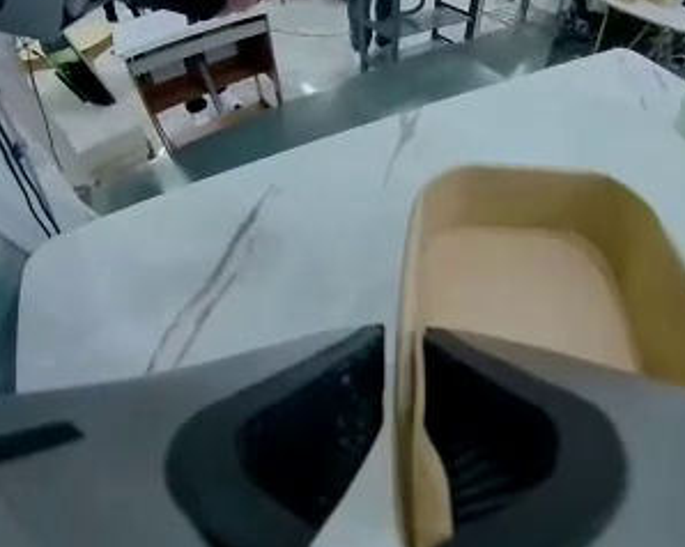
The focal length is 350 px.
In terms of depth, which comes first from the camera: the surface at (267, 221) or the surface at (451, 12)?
surface at (267, 221)
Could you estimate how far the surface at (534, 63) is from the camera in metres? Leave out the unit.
1.65
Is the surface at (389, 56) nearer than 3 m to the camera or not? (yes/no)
Yes
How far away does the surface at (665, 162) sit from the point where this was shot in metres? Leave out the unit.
0.21
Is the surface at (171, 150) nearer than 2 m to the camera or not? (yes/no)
Yes
